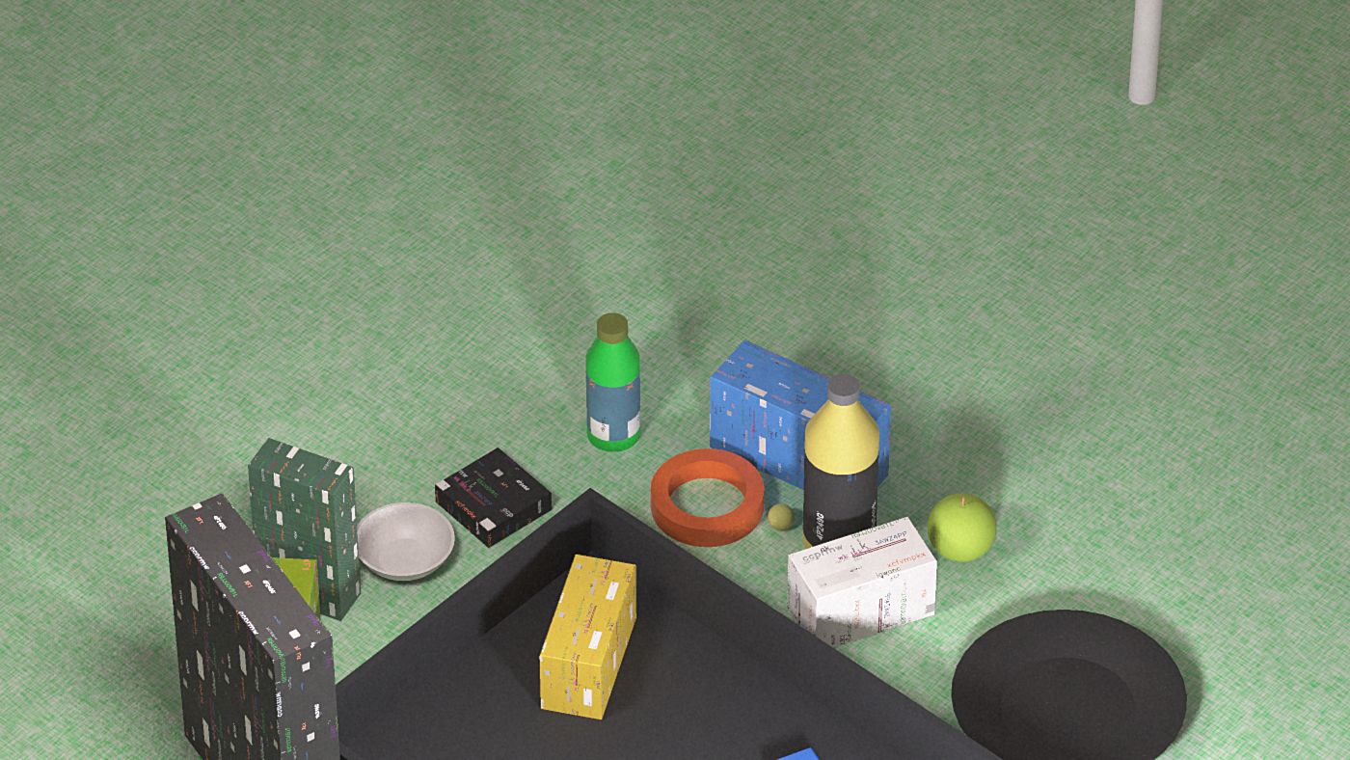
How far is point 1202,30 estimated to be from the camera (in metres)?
5.966

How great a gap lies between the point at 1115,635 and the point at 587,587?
49.9 cm

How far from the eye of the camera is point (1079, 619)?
17.515ft

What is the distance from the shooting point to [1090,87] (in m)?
5.902

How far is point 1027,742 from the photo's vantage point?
17.214ft

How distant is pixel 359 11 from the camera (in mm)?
5989

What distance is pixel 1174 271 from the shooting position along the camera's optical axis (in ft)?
18.713

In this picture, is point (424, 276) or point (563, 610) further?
point (424, 276)

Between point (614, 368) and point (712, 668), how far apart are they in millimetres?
325

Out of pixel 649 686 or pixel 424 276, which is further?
pixel 424 276

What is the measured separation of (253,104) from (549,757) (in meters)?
0.963

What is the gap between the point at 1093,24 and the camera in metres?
5.973

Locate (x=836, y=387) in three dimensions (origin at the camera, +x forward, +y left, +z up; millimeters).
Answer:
(5289, -151, -7)

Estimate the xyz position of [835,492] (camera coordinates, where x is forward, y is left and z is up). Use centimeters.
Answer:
(534.3, -15.1, -10.6)

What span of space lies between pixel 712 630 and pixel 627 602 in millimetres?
99

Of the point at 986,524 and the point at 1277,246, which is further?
the point at 1277,246

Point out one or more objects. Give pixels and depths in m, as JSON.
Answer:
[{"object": "ball", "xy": [781, 516], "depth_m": 5.429}, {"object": "bottle", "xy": [612, 387], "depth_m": 5.460}]

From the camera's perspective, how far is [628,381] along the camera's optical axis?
5461mm
